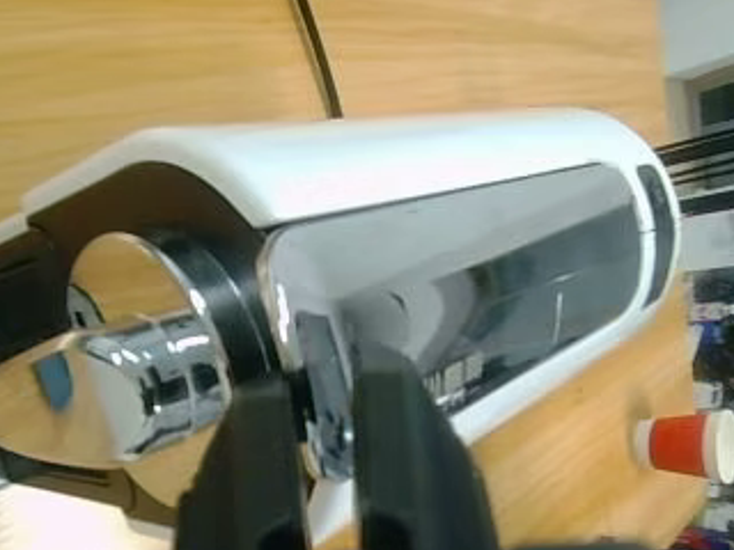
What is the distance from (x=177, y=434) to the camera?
13.9 cm

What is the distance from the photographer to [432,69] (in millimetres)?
557

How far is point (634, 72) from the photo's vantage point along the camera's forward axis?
2.877ft

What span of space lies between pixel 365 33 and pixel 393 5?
1.66 inches

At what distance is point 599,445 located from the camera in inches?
28.69

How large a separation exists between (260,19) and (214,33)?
3.9cm

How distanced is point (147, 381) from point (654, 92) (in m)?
0.917

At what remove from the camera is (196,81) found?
1.264 feet

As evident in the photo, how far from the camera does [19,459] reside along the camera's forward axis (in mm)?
246

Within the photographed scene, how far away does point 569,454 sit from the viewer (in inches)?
26.69

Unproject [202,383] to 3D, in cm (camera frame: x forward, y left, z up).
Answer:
(14.0, 3.4, -2.2)

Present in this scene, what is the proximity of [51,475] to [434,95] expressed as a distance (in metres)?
0.419

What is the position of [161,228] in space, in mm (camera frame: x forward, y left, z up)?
(155, 46, 10)

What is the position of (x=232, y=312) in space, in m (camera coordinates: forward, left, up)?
(0.145, 0.029, -0.008)

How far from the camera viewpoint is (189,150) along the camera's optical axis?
15.1 cm

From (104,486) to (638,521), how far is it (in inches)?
29.79

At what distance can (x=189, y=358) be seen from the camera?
138mm
